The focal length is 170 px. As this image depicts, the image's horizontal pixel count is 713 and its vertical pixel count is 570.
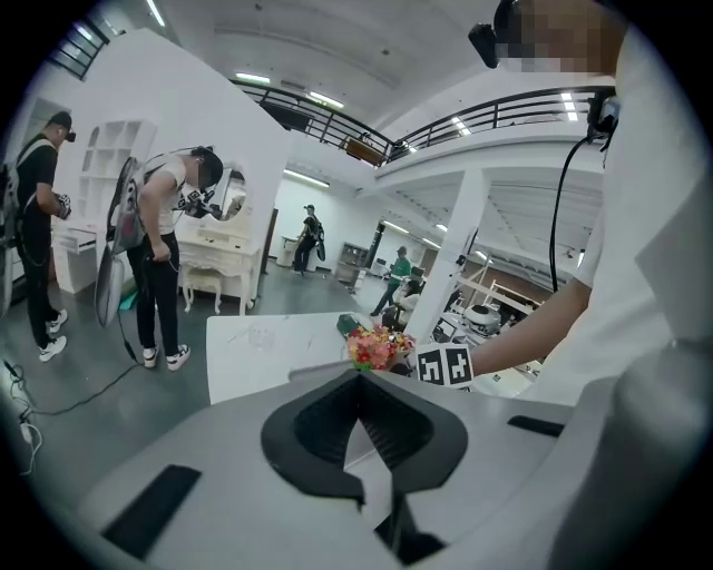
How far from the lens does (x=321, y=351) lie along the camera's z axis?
0.563m

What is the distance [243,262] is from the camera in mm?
1377

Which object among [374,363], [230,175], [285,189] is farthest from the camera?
[285,189]

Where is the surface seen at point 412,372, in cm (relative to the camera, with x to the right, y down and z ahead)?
(10.7, 16.2, 28.9)

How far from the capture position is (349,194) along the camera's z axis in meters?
4.337

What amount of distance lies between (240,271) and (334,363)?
1405 mm

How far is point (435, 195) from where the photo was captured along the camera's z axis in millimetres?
3036

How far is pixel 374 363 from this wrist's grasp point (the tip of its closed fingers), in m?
0.248

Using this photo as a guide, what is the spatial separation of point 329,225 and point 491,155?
3.896 metres

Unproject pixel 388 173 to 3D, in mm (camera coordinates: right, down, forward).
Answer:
(633, -2241, 2927)

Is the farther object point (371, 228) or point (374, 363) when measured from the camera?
point (371, 228)

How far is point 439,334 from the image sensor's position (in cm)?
233.5

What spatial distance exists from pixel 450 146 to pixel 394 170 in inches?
50.59

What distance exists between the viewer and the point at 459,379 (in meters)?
0.201

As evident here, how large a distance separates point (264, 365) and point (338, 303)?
8.858ft

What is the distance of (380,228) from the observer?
5143mm

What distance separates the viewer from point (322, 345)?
1.948 ft

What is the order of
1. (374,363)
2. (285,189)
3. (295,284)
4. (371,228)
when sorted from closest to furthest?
(374,363) < (295,284) < (285,189) < (371,228)

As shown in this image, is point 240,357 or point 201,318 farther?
point 201,318

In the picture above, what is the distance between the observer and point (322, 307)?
270.9 cm

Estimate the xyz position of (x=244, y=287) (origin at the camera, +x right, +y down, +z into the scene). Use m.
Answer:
(-1.073, 0.013, 1.450)

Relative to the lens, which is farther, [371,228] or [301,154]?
[371,228]

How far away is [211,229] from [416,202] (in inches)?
164.95

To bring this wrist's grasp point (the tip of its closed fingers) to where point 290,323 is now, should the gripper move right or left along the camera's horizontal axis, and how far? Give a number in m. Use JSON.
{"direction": "left", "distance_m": 0.275}

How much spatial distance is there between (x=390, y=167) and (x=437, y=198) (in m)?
1.202

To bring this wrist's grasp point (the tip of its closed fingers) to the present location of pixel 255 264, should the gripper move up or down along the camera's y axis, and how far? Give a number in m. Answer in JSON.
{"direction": "up", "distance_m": 0.306}

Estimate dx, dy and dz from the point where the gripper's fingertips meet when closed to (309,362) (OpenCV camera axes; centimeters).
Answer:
(-15.5, 18.6, 38.2)
